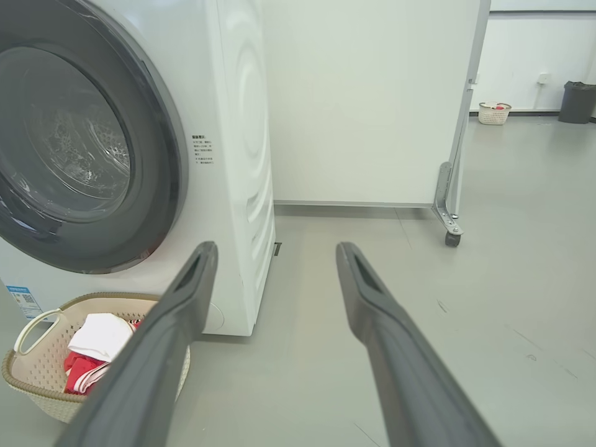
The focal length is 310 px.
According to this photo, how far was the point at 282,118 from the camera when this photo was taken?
1082 mm

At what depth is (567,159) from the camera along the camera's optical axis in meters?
1.765

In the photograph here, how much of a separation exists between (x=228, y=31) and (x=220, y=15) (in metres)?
0.039

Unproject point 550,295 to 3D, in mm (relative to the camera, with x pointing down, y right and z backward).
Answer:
(186, 650, -822)

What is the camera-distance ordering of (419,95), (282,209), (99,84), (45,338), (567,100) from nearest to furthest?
1. (99,84)
2. (45,338)
3. (419,95)
4. (282,209)
5. (567,100)

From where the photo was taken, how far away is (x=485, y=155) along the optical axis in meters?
1.901

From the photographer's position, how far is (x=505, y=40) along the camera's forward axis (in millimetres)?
2597

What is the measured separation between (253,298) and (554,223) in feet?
3.683

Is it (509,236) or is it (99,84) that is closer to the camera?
(99,84)

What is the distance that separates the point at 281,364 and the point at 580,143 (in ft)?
7.912

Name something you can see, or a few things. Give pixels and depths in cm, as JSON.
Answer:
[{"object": "wheeled partition", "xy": [364, 92], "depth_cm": 102.4}]

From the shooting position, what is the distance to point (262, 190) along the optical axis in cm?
80.9

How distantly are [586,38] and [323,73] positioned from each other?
2.725 meters

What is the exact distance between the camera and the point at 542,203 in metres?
1.291

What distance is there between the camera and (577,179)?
1.504 m

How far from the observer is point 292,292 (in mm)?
858

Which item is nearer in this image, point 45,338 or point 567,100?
point 45,338

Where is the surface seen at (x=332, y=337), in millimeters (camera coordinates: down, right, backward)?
(269, 81, -710)
